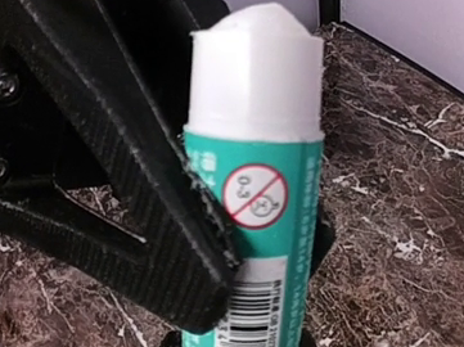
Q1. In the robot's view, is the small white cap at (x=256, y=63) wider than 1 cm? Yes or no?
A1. Yes.

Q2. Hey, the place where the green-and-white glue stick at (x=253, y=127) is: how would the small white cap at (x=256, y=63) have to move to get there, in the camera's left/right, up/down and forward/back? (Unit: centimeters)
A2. 0.0 left, then 1.0 down, then 0.0 forward

